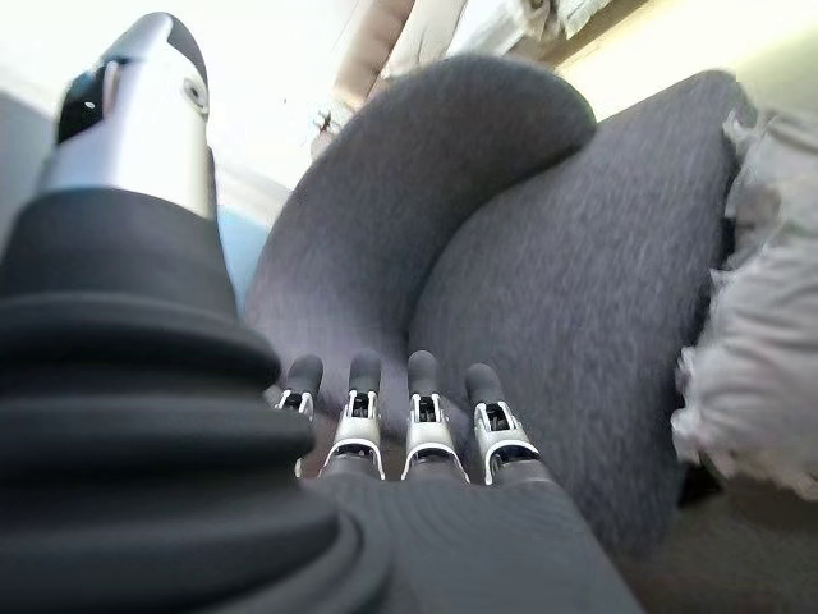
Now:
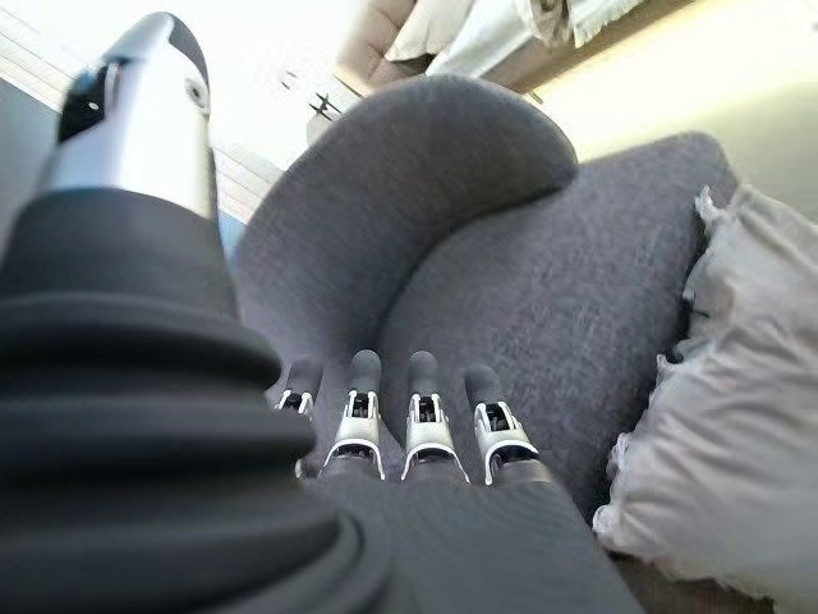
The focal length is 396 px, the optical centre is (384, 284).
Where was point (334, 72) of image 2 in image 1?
[333, 92]
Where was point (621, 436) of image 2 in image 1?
[684, 351]
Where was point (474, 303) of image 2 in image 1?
[512, 262]
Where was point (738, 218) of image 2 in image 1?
[767, 133]
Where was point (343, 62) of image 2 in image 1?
[341, 81]
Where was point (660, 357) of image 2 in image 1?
[713, 270]
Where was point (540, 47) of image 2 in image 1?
[532, 44]
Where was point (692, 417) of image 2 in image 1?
[759, 311]
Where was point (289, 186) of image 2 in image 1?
[312, 183]
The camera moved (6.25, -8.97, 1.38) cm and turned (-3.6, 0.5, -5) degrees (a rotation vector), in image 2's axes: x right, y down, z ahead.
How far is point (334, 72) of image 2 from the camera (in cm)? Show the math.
Match in image 1: (333, 92)
Lens distortion: small
Without the rotation = (333, 92) rotated by (3.6, -0.5, 5) degrees = (346, 56)
Disparity in y = 56 - 72 = -16 px
Pixels from centre = 56 - 284 = -228 px
Depth = (focal length * move down - pixels from centre * move ahead) / disparity = (396 * (-8.97) - (-228) * 1.38) / (-16) = (-3552.12 - (-314.64)) / (-16) = -3237.48 / (-16) = 202.3 cm
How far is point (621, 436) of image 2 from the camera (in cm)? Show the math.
Match in image 1: (684, 351)
Lens distortion: too large to triangulate
Estimated depth ≈ 41.8 cm
